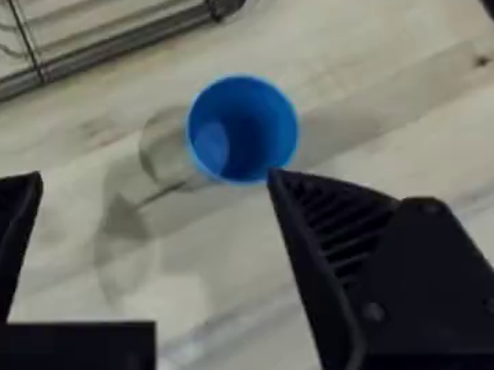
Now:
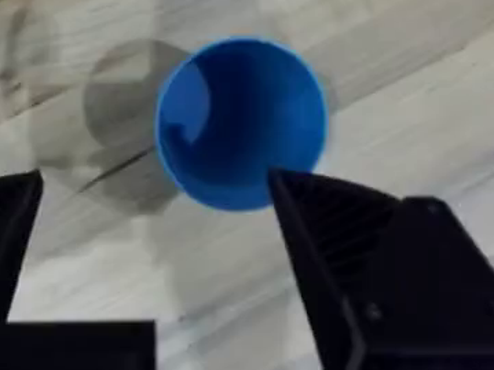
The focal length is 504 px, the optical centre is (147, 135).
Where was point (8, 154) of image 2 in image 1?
[82, 180]
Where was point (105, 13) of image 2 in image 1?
[156, 86]
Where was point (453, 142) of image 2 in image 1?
[422, 190]
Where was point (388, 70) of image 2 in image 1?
[362, 133]
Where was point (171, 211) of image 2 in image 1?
[199, 231]
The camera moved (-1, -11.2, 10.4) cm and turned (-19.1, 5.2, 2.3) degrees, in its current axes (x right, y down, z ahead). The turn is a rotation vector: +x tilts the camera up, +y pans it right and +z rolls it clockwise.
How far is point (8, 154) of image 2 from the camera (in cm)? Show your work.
In image 1: (82, 180)
Lens distortion: small
Corrected for the turn = (82, 180) rotated by (19.1, -5.2, -2.3) degrees = (31, 12)
Parallax in y = 12 − 154 = -142 px
Pixels from centre = 12 − 135 = -123 px
Depth = (focal length × move down − pixels from centre × move ahead) ÷ parallax = (504 × (-11.2) − (-123) × 10.4) ÷ (-142) = (-5644.8 − (-1279.2)) ÷ (-142) = -4365.6 ÷ (-142) = 30.7 cm
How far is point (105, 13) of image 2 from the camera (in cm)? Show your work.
In image 1: (156, 86)
Lens distortion: small
Corrected for the turn = (156, 86) rotated by (19.1, -5.2, -2.3) degrees = (103, -96)
Parallax in y = -96 − 13 = -109 px
Pixels from centre = -96 − 135 = -231 px
Depth = (focal length × move down − pixels from centre × move ahead) ÷ parallax = (504 × (-11.2) − (-231) × 10.4) ÷ (-109) = (-5644.8 − (-2402.4)) ÷ (-109) = -3242.4 ÷ (-109) = 29.7 cm
